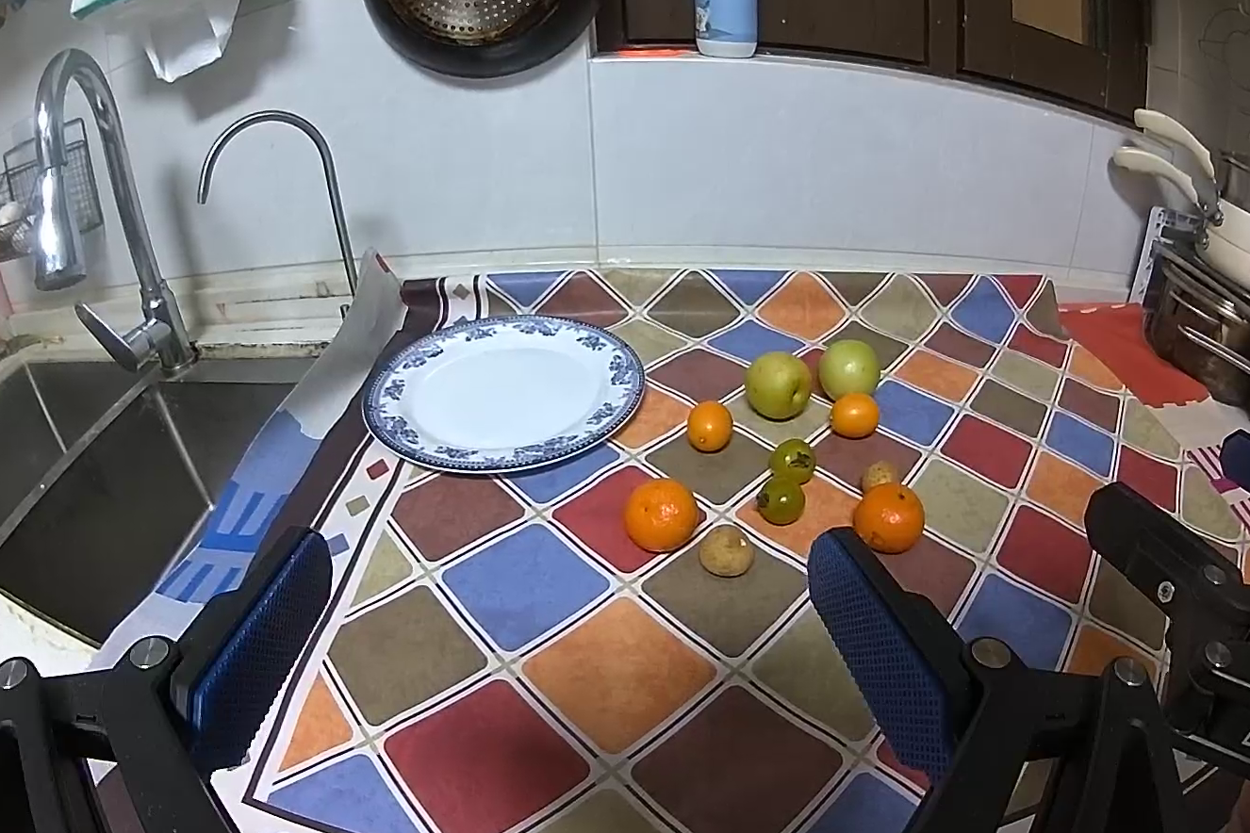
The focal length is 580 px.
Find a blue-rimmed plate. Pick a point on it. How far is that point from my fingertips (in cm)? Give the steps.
Where the fingertips would meet: pixel (567, 517), depth ≈ 13.1 cm
Blue-rimmed plate: pixel (500, 395), depth ≈ 45.6 cm
Ahead = object depth - fingertip depth = 45.6 - 13.1 = 32.5 cm
Right of the fingertips ≈ -5.4 cm
Down from the fingertips ≈ -1.2 cm
Straight-line distance = √(ahead² + right² + down²) = √(32.5² + (-5.4)² + (-1.2)²) = 33.0 cm
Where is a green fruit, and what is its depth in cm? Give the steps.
Pixel: (777, 383)
Opposite edges: (778, 351), (778, 420)
Size in pixels = 420 - 351 = 69 px
Real size ≈ 4.9 cm
Depth = focal length × real size / size in pixels = 580 × 4.9 / 69 = 41.2 cm
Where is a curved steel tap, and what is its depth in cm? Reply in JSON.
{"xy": [270, 115], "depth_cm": 39.3}
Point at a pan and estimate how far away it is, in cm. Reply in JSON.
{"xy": [489, 0], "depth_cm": 41.5}
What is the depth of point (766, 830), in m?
0.166
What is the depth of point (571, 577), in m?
0.298
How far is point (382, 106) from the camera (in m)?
0.510
